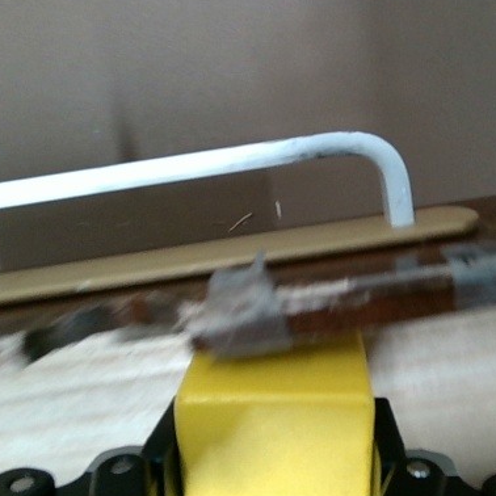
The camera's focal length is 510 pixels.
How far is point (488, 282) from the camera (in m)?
0.116
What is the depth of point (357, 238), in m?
0.144
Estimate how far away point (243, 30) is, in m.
0.273
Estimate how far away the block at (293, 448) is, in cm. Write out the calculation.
Real size ≈ 4.8 cm
Endpoints: (182, 458), (373, 441)
Size in pixels = sqrt((373 - 182)^2 + (458 - 441)^2) = 192 px
Distance = focal length * real size / size in pixels = 510 * 4.8 / 192 = 12.8 cm
